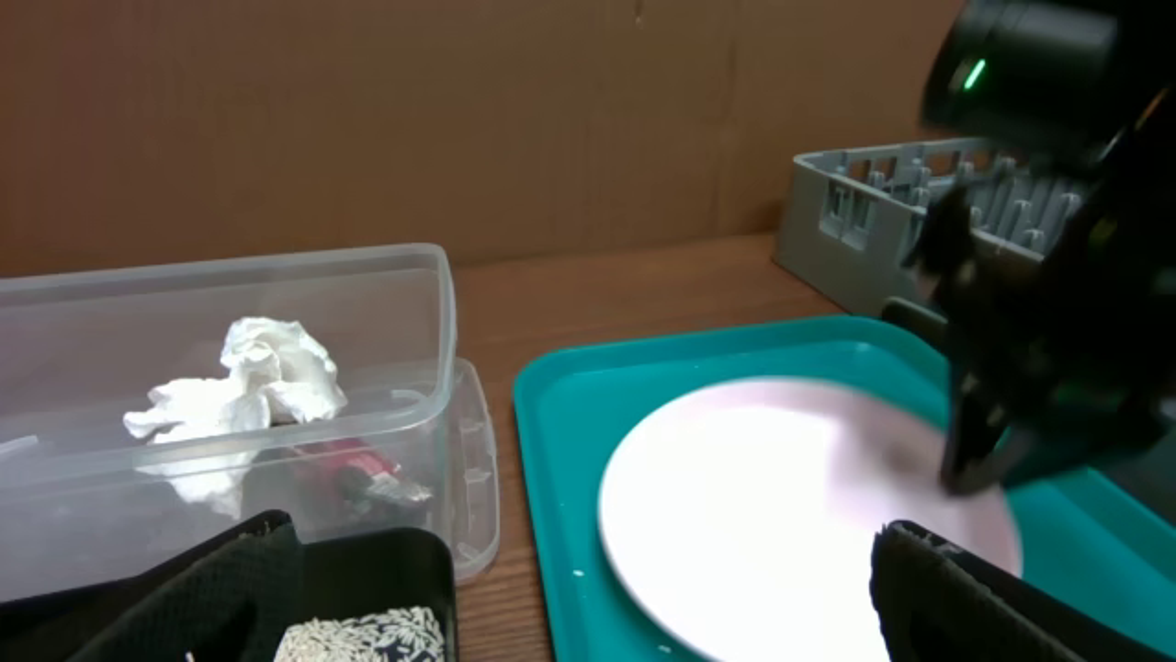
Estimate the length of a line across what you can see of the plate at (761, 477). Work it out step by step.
True span ≈ 20.3 cm
Edges: (599, 519), (1013, 519)
Span in the image = 1013 - 599 = 414 px
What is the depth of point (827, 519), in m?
0.307
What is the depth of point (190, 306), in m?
0.364
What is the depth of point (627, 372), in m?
0.433
